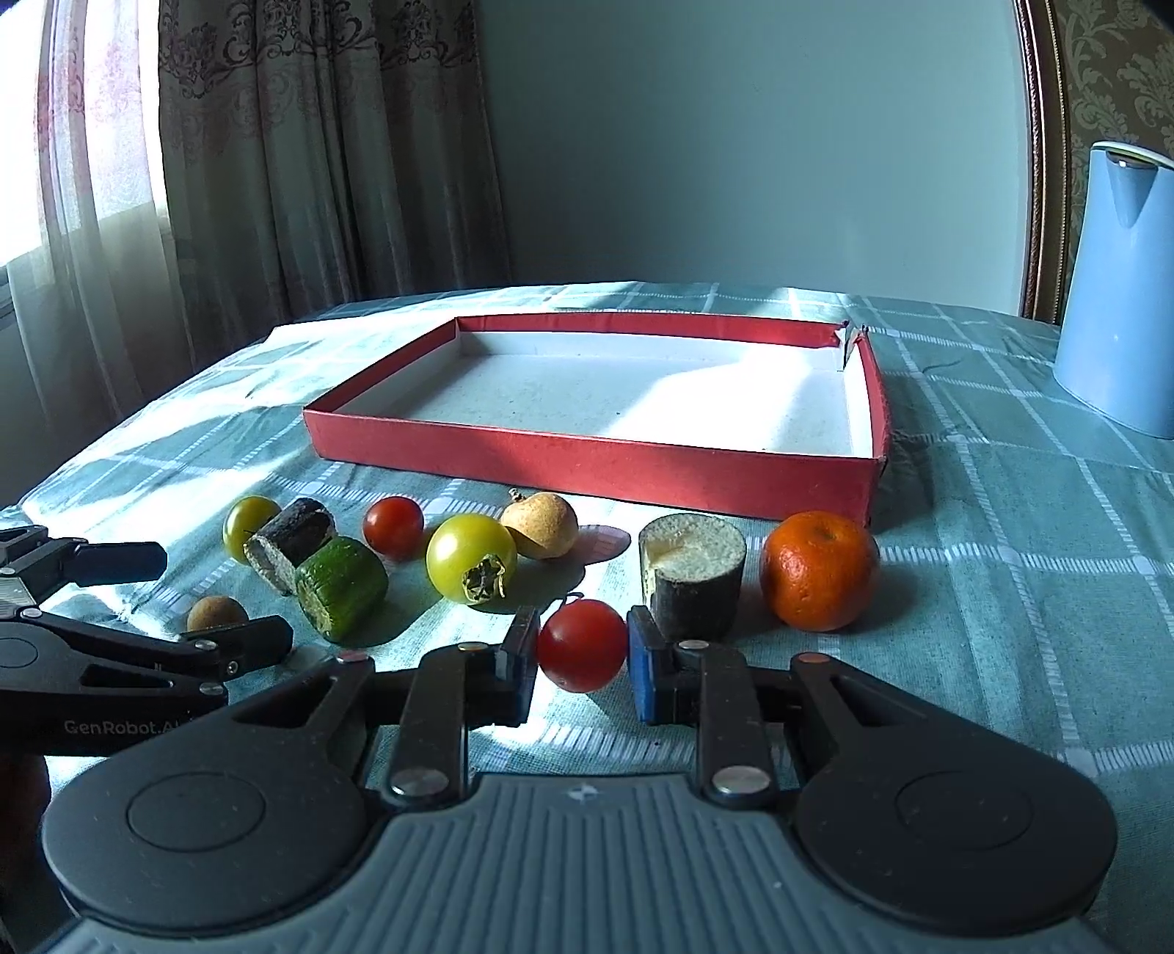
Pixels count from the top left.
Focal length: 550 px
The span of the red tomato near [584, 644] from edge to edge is 2 cm.
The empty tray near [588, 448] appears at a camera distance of 24 cm.
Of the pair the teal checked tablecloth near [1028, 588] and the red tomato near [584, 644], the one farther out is the teal checked tablecloth.
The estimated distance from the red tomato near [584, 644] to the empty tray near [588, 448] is 13 cm.
